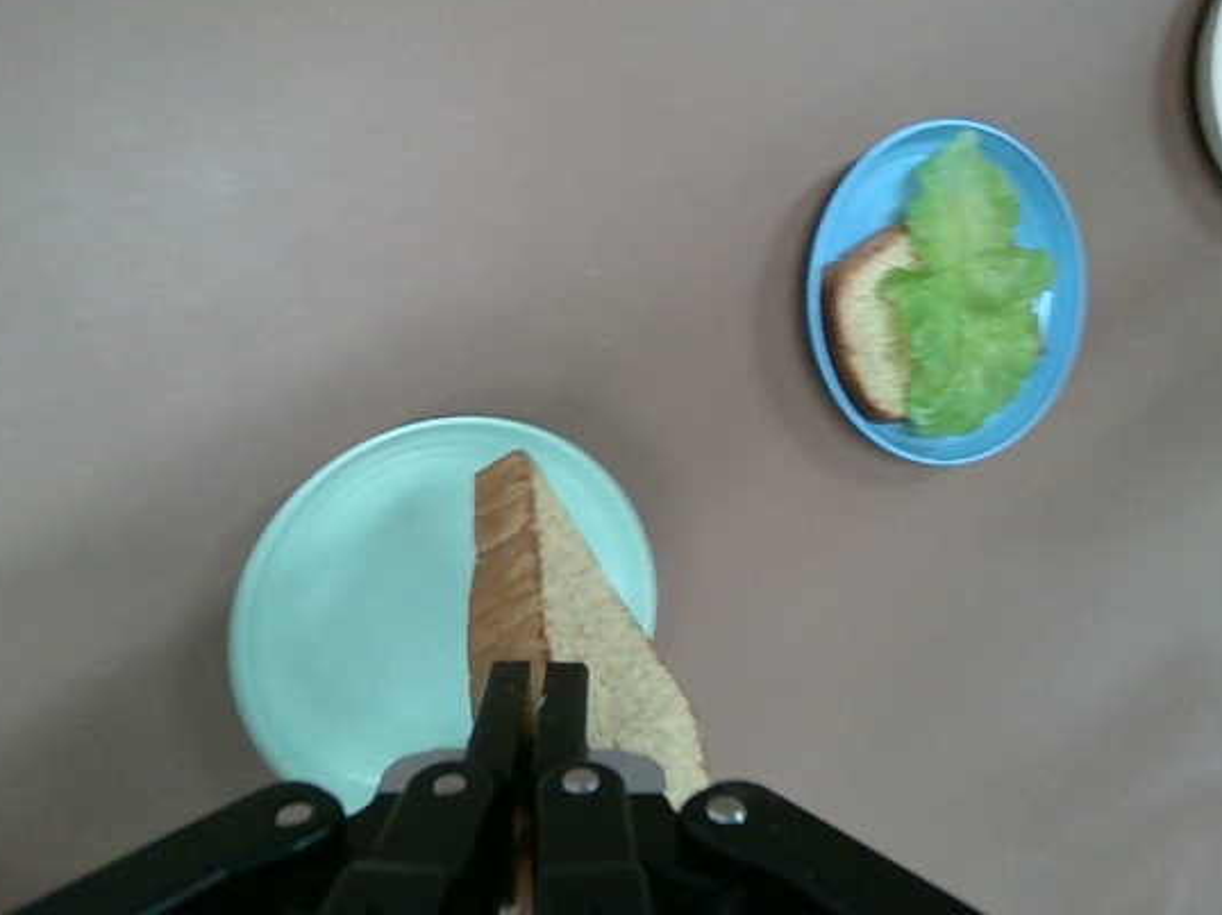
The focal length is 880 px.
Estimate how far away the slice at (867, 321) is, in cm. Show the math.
Physical span ≈ 9.8 cm
Opposite edges: (864, 413), (871, 239)
Apparent span = √((871 - 864)² + (413 - 239)²) = 174 px
Depth = focal length × physical span / apparent span = 880 × 9.8 / 174 = 49.6 cm
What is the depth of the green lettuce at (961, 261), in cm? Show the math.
Physical span ≈ 15.2 cm
Opposite edges: (936, 154), (997, 410)
Apparent span = √((997 - 936)² + (410 - 154)²) = 263 px
Depth = focal length × physical span / apparent span = 880 × 15.2 / 263 = 50.9 cm
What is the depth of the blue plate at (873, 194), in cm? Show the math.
Physical span ≈ 20.0 cm
Opposite edges: (947, 121), (947, 464)
Apparent span = 464 - 121 = 343 px
Depth = focal length × physical span / apparent span = 880 × 20.0 / 343 = 51.3 cm
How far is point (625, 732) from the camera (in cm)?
18.2
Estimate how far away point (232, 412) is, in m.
0.399
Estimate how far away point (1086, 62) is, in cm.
56.4
